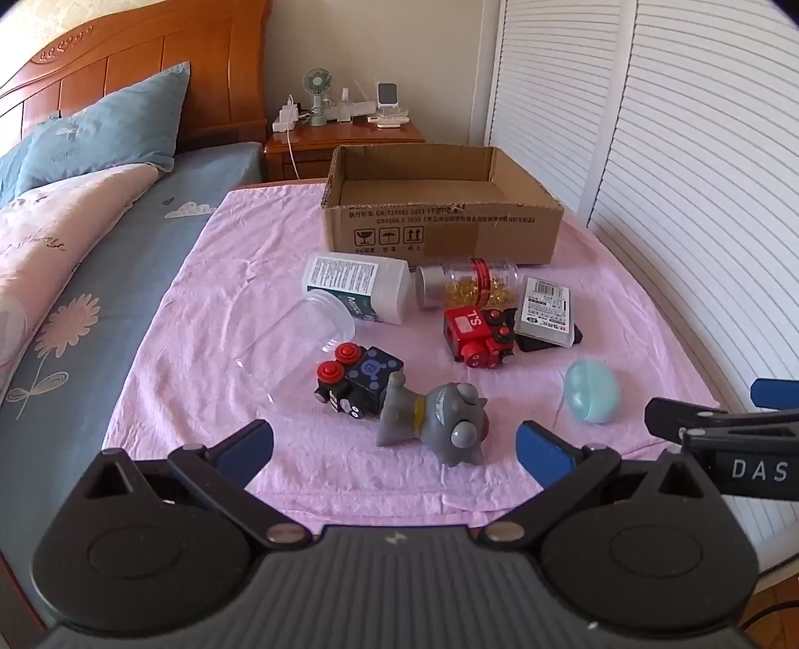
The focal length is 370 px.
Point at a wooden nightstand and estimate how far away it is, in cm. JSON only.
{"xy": [312, 143], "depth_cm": 95.1}
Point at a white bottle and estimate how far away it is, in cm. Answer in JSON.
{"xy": [375, 287], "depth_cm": 28.4}
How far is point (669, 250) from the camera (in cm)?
51.4
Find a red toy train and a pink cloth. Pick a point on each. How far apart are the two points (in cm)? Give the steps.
Red toy train: pixel (478, 336), depth ≈ 28.8 cm
Pink cloth: pixel (184, 391), depth ≈ 27.3 cm
Offset in the image plane ≈ 24.5 cm
Depth offset = 28.8 − 27.3 = 1.5 cm
Distance = √(offset in the image plane² + depth offset²) = √(24.5² + 1.5²) = 24.5 cm
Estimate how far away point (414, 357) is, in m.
0.31
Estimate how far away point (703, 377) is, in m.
0.46
